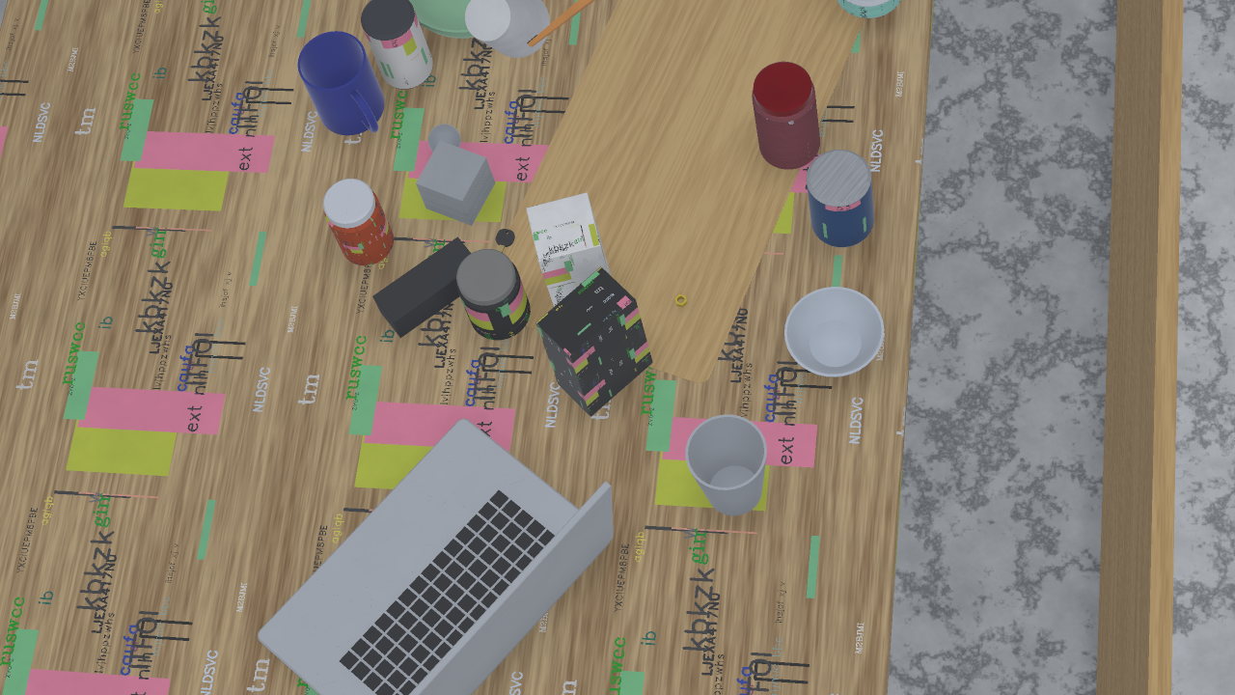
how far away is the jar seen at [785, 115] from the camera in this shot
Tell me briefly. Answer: It's about 279 cm away.
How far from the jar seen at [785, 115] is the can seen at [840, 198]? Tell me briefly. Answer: Best guess: 12 cm.
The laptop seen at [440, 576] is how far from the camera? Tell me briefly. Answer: Approximately 273 cm.
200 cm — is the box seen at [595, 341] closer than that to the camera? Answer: No
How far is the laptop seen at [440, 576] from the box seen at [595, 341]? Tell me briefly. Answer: Estimated: 32 cm.
